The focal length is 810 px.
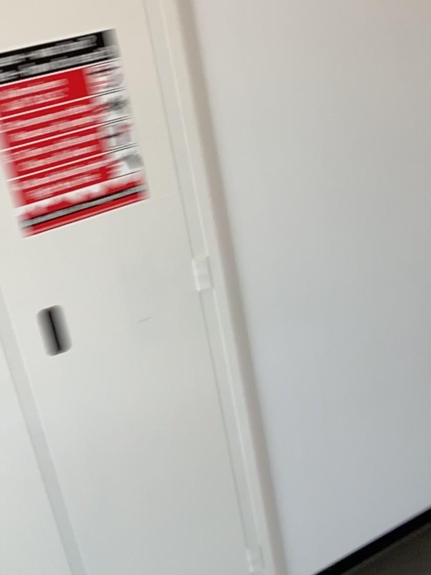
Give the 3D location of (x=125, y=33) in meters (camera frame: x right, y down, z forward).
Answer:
(-0.14, -0.40, 1.25)

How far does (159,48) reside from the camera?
1282 mm

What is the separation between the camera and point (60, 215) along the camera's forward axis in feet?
4.29

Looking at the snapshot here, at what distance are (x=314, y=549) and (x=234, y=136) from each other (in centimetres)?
101

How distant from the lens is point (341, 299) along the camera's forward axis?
167cm

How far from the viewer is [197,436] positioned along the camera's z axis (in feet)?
5.27

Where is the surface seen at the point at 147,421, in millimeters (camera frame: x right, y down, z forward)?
(-124, 245, 1534)

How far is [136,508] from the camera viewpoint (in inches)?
62.7

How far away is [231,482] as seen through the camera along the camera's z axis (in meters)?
1.69

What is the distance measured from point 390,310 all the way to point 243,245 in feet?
1.40

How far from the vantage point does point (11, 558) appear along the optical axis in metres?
1.50

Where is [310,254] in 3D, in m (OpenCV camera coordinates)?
(0.19, -0.07, 1.59)

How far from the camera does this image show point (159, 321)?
147cm

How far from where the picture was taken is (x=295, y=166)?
1.50 m

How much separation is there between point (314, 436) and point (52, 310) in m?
0.69
